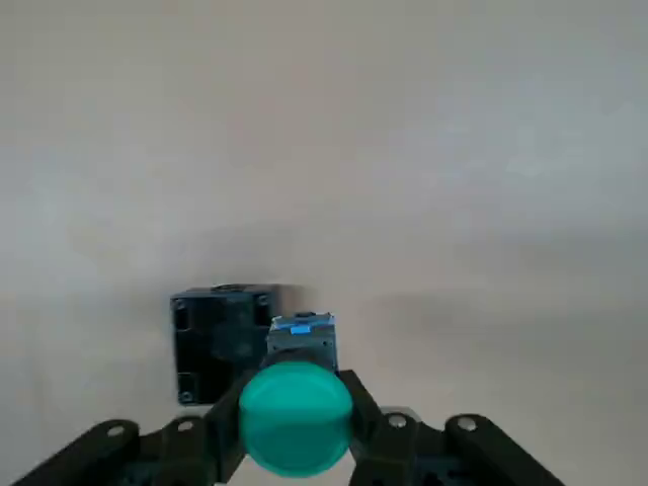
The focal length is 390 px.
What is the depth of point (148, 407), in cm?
29.9
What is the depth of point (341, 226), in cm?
28.6
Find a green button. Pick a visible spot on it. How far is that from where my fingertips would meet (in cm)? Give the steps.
Where the fingertips would meet: at (303, 382), depth ~ 15.6 cm
Green button: at (296, 405), depth ~ 12.6 cm
Ahead = object depth - fingertip depth = 12.6 - 15.6 = -3.0 cm
Right of the fingertips ~ -0.1 cm
Down from the fingertips ~ -0.3 cm
Distance = sqrt(ahead**2 + right**2 + down**2) = sqrt((-3.0)**2 + (-0.1)**2 + (-0.3)**2) = 3.0 cm
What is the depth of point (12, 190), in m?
0.298
